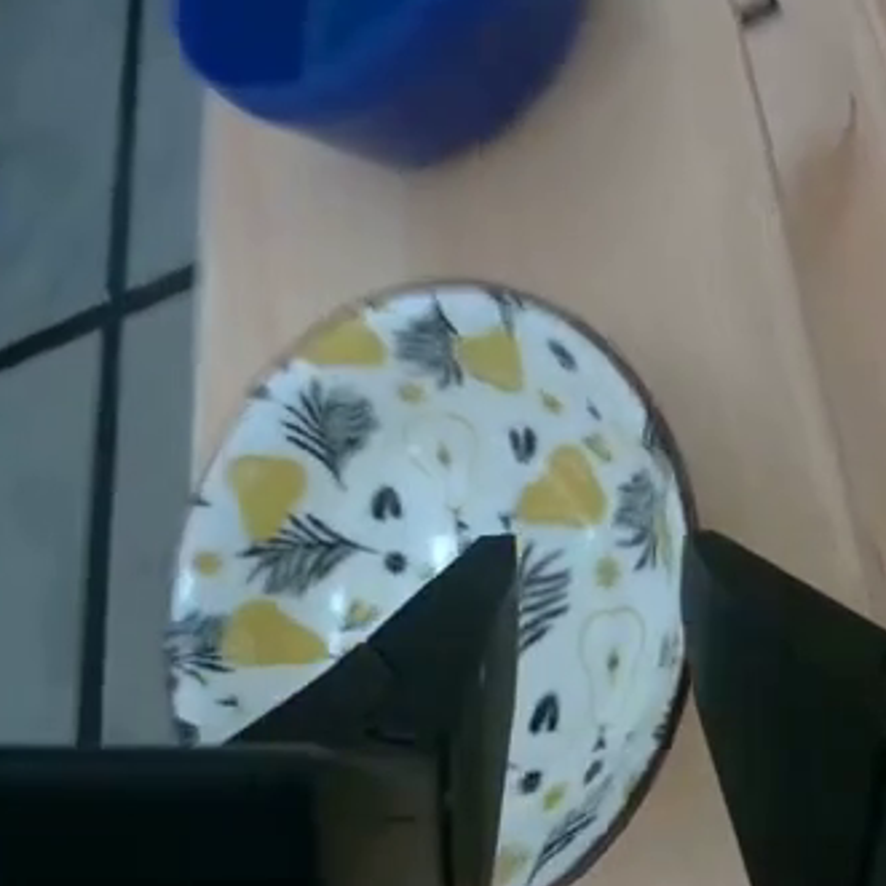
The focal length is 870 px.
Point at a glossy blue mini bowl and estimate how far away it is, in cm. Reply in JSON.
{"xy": [381, 41], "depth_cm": 20.1}
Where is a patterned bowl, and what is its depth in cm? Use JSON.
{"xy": [327, 515], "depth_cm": 20.2}
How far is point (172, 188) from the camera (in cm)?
216.8
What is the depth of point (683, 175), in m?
0.22
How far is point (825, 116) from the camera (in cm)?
36.9
